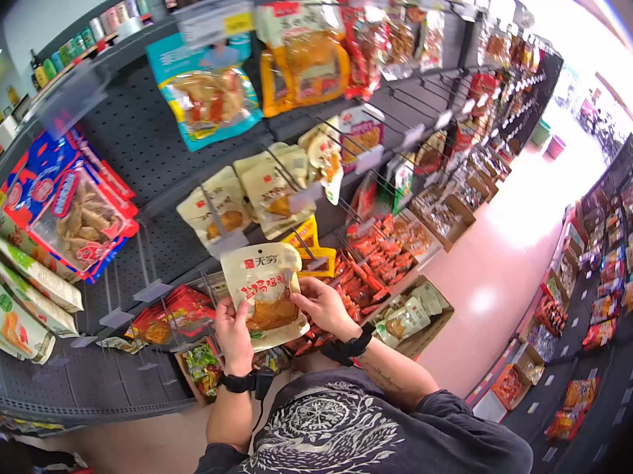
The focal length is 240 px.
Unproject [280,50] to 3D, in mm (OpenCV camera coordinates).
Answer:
(-55, -301, 305)

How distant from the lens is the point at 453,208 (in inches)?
61.82

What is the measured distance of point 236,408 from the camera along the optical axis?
35.3cm

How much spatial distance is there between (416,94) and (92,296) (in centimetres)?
114.1

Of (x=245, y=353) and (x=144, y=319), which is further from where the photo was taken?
(x=144, y=319)

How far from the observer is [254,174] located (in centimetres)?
46.6

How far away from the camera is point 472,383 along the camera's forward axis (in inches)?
46.47

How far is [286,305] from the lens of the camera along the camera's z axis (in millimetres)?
444

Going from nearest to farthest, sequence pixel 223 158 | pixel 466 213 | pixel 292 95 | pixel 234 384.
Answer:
pixel 234 384 < pixel 292 95 < pixel 223 158 < pixel 466 213

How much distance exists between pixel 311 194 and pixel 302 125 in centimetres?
18.0

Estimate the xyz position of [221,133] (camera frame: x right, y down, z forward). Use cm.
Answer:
(-16.6, -18.2, 37.6)

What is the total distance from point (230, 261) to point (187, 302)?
384mm

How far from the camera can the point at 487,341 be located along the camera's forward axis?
5.377ft

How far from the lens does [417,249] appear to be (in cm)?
147.7

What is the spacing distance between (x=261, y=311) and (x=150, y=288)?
208 millimetres

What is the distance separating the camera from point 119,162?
319 mm

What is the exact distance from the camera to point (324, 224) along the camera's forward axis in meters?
0.935

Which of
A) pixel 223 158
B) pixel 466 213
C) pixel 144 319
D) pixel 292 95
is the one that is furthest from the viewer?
pixel 466 213

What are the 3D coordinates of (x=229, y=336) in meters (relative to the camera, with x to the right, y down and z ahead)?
(-0.146, 0.171, 0.372)

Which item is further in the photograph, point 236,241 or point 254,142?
point 254,142

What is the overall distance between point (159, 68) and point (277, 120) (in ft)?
0.977

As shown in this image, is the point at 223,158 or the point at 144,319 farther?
the point at 144,319

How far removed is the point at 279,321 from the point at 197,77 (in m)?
0.449
